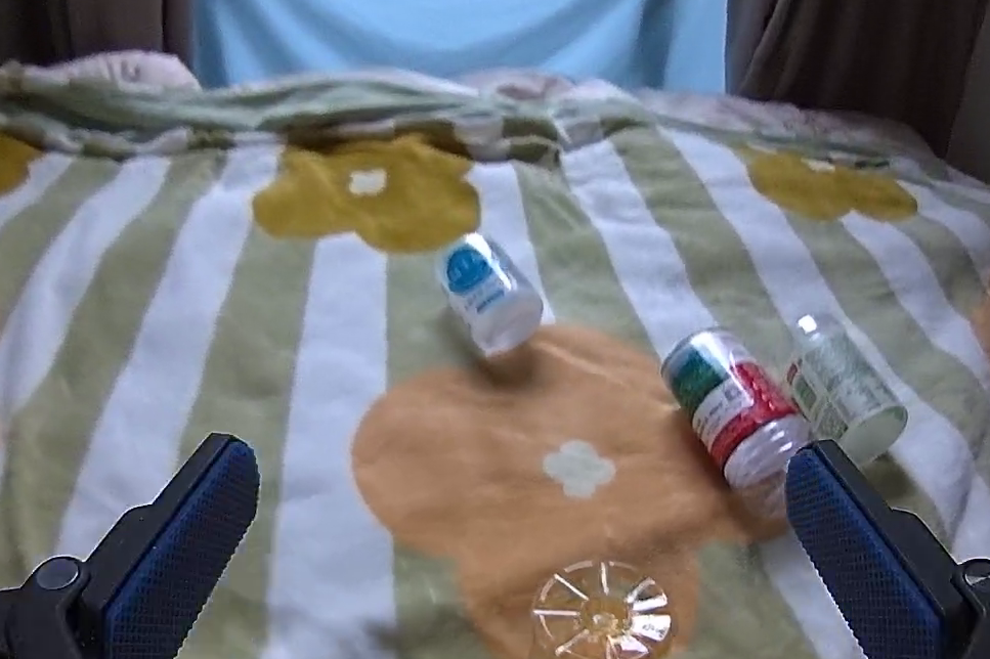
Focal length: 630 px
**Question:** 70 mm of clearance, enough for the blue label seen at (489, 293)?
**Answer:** Yes.

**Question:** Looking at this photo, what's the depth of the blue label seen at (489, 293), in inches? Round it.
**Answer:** 18

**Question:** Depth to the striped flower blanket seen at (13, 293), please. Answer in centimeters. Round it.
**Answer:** 42

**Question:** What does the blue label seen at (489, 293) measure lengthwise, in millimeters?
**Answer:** 94

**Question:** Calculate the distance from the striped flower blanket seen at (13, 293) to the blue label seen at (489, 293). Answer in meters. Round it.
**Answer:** 0.42

